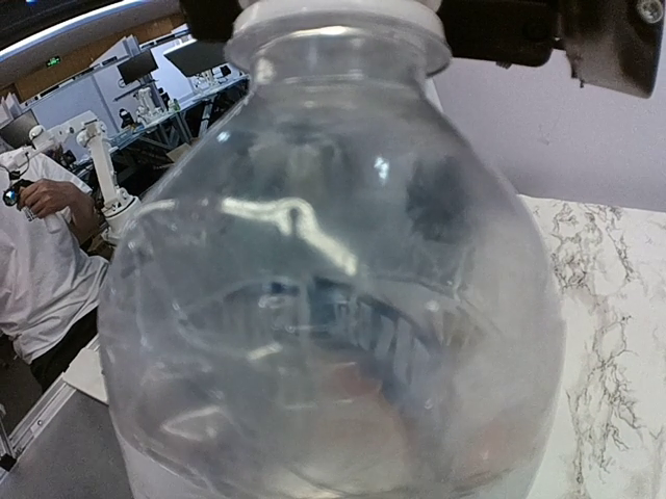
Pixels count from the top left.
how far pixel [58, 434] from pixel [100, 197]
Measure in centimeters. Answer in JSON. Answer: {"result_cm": 61.8}
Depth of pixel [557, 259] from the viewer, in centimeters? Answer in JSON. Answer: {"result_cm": 43.0}
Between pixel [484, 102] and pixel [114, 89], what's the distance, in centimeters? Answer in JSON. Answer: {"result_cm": 321.3}
